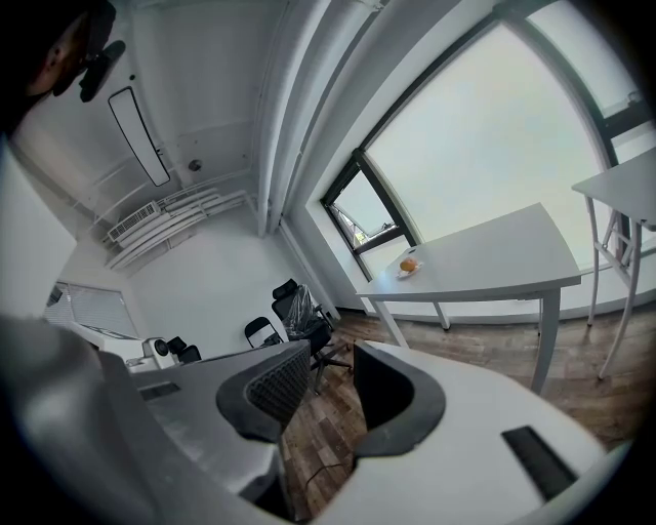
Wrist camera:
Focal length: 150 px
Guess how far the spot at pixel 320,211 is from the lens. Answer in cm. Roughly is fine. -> In camera coordinates, the spot at pixel 320,211 has a depth of 211 cm.
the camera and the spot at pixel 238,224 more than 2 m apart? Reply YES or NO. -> YES
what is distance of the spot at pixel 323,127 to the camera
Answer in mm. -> The z-distance from the camera to the spot at pixel 323,127 is 1130 mm.
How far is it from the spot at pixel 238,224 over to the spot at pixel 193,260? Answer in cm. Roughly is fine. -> Measured in 3D, the distance from the spot at pixel 238,224 to the spot at pixel 193,260 is 104 cm.
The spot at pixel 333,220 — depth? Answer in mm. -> The spot at pixel 333,220 has a depth from the camera of 2150 mm.
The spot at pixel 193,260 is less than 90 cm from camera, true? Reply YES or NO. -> NO
